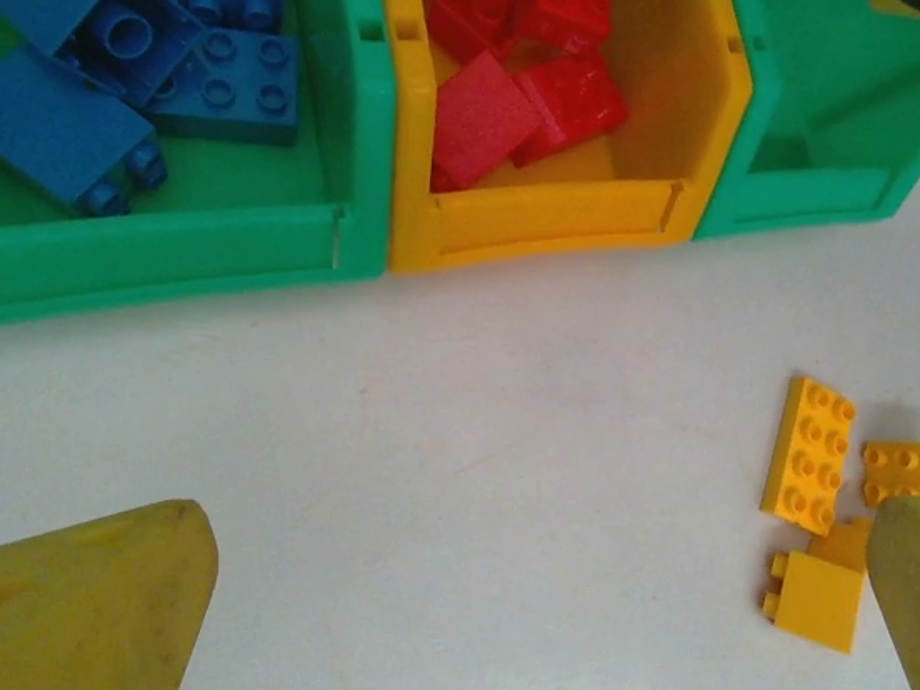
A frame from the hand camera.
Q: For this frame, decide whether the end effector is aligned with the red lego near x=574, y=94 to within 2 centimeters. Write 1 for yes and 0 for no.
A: 0
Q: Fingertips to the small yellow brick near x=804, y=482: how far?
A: 23.2 centimeters
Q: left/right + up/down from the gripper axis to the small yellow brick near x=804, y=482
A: right 11.8 centimeters and down 12.8 centimeters
